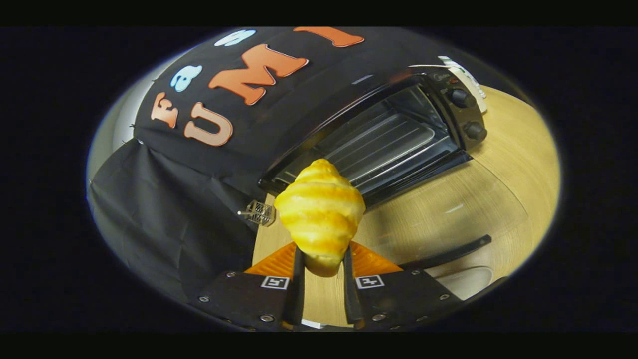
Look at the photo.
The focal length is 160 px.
camera to the point at [213, 162] distance pls
Measure in cm. Use a full sentence.
The camera is separated from the point at [213, 162] by 85.7 cm.
How far away does the point at [435, 230] sit from the point where this was shot, in cm? Use a full sentence.
Looking through the camera, the point at [435, 230] is about 18.1 cm away.
Is the point at [345, 121] in excess of 9 cm from the lens?
Yes.
Is distance camera to the point at [452, 185] smaller than 40 cm?
Yes.
what is distance of the point at [222, 208] to the camera
Measure in cm. Use a full sentence.
The range from the camera to the point at [222, 208] is 91.5 cm.
how far apart the point at [213, 162] and the point at [345, 121]
Measure in cm. Use a full sentence.
In the real scene, the point at [213, 162] and the point at [345, 121] are separated by 99.1 cm, point to point.
